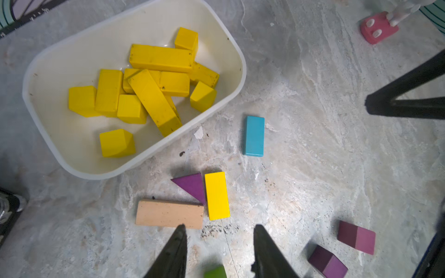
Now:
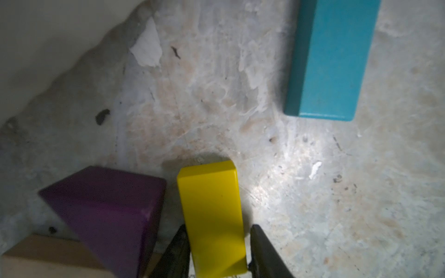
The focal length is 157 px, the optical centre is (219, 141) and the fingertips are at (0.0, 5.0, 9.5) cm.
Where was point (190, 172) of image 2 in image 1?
[209, 175]
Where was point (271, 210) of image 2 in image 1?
[241, 193]
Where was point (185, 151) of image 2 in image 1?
[208, 166]
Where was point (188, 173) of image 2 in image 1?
[208, 175]
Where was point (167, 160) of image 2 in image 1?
[202, 170]
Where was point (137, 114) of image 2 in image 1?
[193, 153]
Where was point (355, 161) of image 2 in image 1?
[272, 173]
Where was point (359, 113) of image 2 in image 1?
[268, 155]
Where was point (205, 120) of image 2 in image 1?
[216, 156]
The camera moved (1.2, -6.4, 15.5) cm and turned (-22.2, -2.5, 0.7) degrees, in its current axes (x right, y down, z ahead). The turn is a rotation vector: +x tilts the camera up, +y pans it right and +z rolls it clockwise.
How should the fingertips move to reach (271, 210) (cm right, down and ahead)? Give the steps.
Match in image 1: (241, 193)
Lens distortion: small
With the camera's turn undone = (241, 193) rotated by (22.2, 2.5, -0.7) degrees = (247, 130)
Disparity in y = 130 - 210 = -80 px
Pixels from centre = 130 - 141 = -11 px
Depth = (focal length * move down - pixels from centre * move ahead) / disparity = (157 * (-6.4) - (-11) * 15.5) / (-80) = (-1004.8 - (-170.5)) / (-80) = -834.3 / (-80) = 10.4 cm
Right of the camera: about 3.4 cm
Down from the camera: about 4.3 cm
From the fingertips = (right, down, depth) - fingertips = (3.4, 4.3, 10.4) - (0.0, 5.0, 9.5) = (3.4, -0.7, 0.9) cm
If I closed now, would that point be between the fingertips? maybe
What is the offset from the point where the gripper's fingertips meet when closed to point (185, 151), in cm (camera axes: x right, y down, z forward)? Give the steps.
Match in image 1: (208, 166)
Lens distortion: small
With the camera's turn undone = (208, 166) rotated by (22.2, 2.5, -0.7) degrees = (215, 104)
Disparity in y = 104 - 151 = -47 px
Pixels from centre = 104 - 141 = -37 px
Depth = (focal length * move down - pixels from centre * move ahead) / disparity = (157 * (-6.4) - (-37) * 15.5) / (-47) = (-1004.8 - (-573.5)) / (-47) = -431.3 / (-47) = 9.2 cm
Right of the camera = (x - centre x) * depth / focal length = (185 - 219) * 9.2 / 157 = -2.0 cm
Down from the camera = (y - centre y) * depth / focal length = (151 - 141) * 9.2 / 157 = 0.6 cm
From the fingertips = (right, down, depth) - fingertips = (-2.0, 0.6, 9.2) - (0.0, 5.0, 9.5) = (-2.0, -4.4, -0.3) cm
If I closed now, would that point be between the fingertips? no
